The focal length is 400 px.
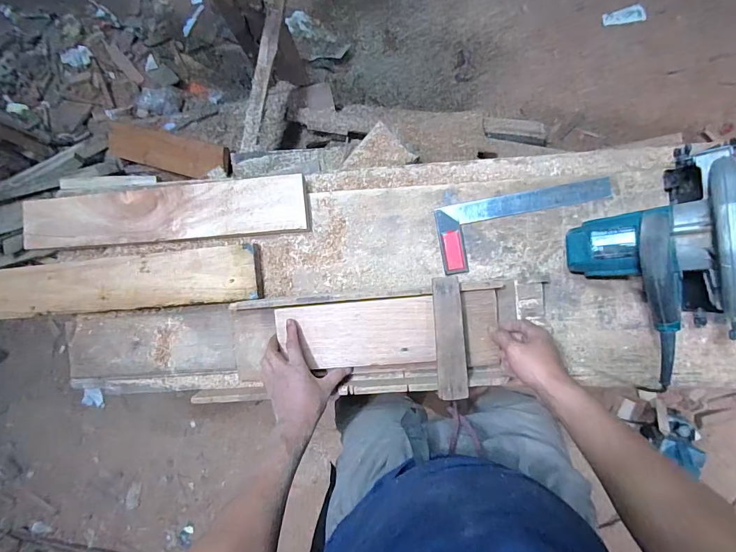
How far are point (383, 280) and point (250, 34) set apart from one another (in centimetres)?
78.5

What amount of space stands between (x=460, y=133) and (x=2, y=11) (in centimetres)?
216.8

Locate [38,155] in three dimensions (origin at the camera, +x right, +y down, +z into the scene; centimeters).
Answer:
(-114.1, -41.5, 135.6)

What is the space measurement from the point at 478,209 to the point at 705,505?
1.667 ft

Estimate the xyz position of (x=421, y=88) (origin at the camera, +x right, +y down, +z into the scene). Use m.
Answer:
(0.216, -0.762, 1.636)

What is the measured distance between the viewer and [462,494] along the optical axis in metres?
0.354

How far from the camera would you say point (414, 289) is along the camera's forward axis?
637mm

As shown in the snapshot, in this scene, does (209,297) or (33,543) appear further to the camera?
(33,543)

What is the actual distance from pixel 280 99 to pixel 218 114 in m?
0.191

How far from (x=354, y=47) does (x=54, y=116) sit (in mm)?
1203

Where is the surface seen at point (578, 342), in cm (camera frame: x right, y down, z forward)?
(37.0, 11.8, 70.0)

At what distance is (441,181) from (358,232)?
184mm

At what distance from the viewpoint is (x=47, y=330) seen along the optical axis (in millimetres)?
1517

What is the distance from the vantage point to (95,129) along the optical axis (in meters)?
1.515

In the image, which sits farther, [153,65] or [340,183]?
[153,65]

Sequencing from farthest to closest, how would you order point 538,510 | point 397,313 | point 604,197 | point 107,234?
point 107,234 > point 604,197 > point 397,313 > point 538,510

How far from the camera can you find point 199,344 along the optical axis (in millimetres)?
707

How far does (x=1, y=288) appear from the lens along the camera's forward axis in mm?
911

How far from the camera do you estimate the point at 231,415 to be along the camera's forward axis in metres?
1.397

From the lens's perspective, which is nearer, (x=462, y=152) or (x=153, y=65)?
(x=462, y=152)

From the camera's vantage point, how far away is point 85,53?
1556 mm

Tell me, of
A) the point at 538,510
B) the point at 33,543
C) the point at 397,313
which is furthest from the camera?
the point at 33,543

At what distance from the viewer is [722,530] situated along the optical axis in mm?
321
